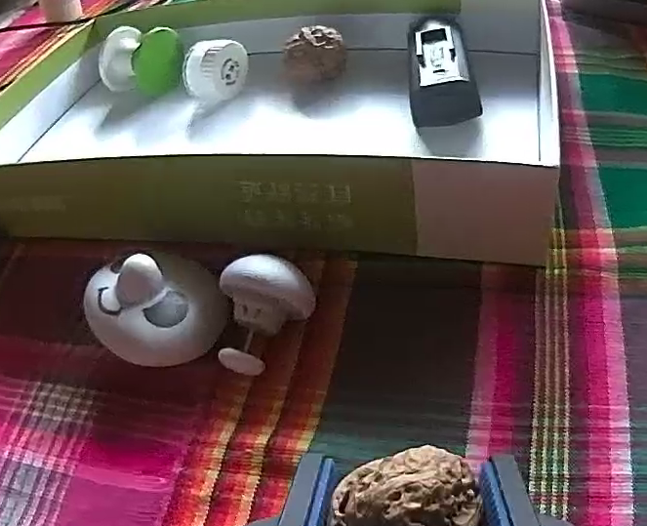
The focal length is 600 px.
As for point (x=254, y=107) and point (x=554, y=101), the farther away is point (x=254, y=107).
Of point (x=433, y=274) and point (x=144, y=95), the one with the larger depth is point (x=144, y=95).
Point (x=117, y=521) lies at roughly 131 millimetres from the camera.
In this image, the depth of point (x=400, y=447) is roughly 134 millimetres.
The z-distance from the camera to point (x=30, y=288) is 201 millimetres.
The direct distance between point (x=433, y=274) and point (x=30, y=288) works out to 142 millimetres.
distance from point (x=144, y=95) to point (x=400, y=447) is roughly 231 millimetres
